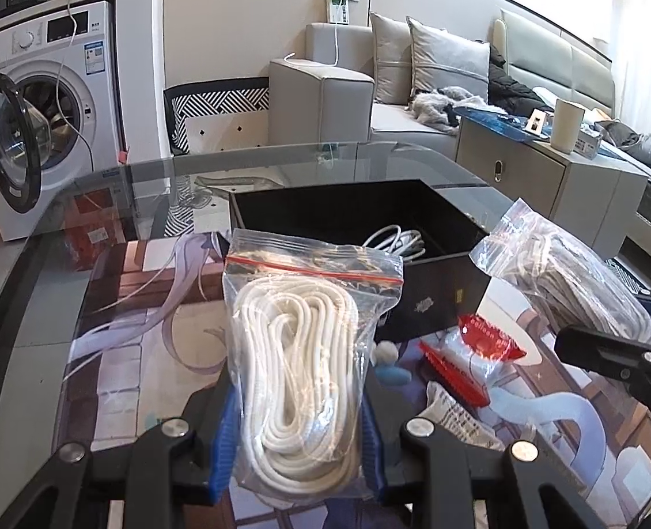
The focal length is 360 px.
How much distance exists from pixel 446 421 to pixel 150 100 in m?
1.25

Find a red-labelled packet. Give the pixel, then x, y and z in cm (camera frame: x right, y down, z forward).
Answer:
(480, 353), at (10.7, 6.0, 22.1)

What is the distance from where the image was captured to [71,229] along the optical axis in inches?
13.58

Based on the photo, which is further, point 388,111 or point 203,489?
point 388,111

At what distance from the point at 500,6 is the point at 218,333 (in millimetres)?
2511

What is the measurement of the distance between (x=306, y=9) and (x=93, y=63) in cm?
106.9

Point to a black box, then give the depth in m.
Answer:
(440, 290), 0.234 m

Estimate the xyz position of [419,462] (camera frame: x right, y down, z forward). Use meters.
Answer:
(0.023, 0.046, 0.071)

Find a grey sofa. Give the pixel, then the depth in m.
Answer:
(359, 88), 1.003 m

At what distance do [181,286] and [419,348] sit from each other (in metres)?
0.20

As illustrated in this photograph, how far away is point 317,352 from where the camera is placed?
0.12 m

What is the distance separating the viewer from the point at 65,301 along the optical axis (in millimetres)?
250

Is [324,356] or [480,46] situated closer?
[324,356]

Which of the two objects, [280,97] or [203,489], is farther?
[280,97]

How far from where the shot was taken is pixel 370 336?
0.13 m

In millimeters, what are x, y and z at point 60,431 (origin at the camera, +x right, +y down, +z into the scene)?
(-165, 106, 157)

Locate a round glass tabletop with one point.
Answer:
[31, 301]

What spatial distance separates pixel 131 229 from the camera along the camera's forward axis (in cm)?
35.1

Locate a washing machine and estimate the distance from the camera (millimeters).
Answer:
(42, 76), 755 millimeters

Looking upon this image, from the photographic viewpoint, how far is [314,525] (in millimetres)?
144

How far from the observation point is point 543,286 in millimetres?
141

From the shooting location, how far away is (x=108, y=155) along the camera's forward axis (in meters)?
1.01
